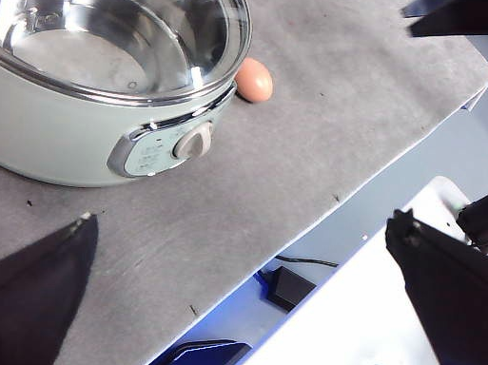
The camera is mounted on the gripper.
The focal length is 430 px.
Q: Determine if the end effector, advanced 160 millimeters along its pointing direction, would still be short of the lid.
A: Yes.
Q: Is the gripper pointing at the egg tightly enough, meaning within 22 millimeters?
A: No.
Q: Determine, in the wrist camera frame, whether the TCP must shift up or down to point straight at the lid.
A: Up.
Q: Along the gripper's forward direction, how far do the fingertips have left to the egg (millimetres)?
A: 393 millimeters.
